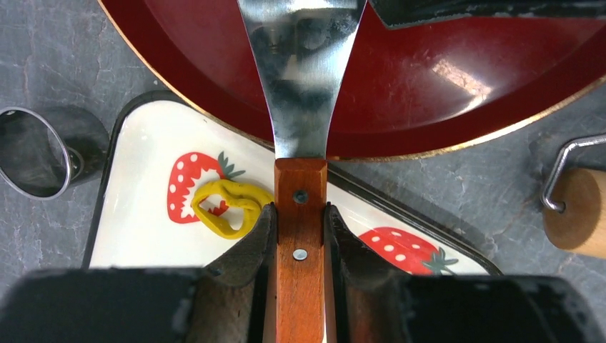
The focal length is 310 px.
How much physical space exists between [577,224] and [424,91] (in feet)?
0.303

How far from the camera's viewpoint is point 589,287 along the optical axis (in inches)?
6.92

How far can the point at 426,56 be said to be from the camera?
15.6cm

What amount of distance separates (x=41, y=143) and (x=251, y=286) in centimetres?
24.2

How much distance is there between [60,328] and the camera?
0.030 meters

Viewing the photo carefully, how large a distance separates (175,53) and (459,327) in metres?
0.191

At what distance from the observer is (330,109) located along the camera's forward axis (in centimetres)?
12.6

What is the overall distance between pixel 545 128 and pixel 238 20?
171 mm

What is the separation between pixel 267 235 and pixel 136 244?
18.0 cm

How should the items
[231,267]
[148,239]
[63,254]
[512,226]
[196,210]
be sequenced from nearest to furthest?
[231,267], [512,226], [196,210], [148,239], [63,254]

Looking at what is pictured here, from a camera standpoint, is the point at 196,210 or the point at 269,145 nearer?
the point at 269,145

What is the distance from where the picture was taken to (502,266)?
18.3 centimetres

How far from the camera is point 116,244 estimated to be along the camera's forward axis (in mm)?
234

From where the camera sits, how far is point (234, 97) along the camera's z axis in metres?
0.180

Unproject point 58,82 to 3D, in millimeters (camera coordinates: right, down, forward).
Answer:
(-170, -62, 209)

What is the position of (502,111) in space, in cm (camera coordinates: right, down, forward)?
(9.2, -2.9, 14.5)

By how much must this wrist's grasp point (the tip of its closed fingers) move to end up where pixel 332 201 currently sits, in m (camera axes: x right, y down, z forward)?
(0.017, -0.001, 0.037)

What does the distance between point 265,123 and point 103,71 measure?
0.120m

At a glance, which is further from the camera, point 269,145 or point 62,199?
point 62,199

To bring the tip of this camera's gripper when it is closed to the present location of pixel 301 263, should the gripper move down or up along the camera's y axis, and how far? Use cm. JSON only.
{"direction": "down", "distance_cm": 2.4}

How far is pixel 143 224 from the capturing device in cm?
22.7

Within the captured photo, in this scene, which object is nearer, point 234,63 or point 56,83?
point 234,63

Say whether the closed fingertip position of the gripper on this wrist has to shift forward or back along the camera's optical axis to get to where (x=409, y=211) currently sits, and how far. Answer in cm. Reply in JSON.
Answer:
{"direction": "forward", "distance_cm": 3.4}

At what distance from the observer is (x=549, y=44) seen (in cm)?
14.3

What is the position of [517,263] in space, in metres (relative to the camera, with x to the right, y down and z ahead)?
(0.123, 0.053, 0.181)

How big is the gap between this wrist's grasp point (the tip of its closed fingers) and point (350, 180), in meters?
0.040

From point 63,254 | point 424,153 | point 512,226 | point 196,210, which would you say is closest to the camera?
point 424,153
